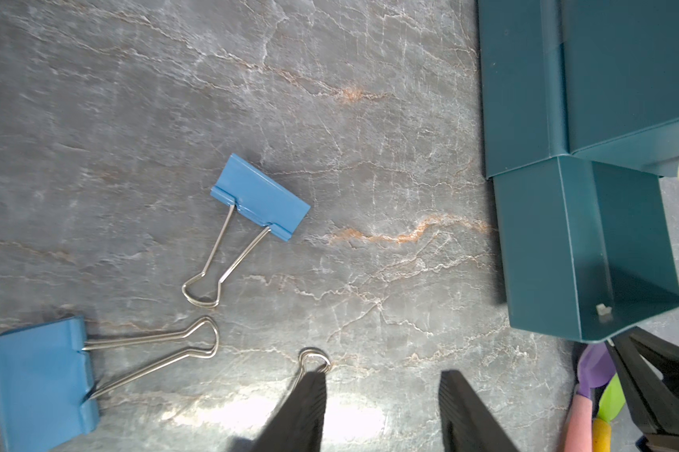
### Find the gripper displacement, left-right and up-down in the camera view, that aligns it with the blue binder clip at (246,190). I need it in mm. Roughly is fine.
77 to the left, 39 up

### How far to go forward till I'm level with the blue binder clip at (246,190), in mm? Roughly is fine.
89

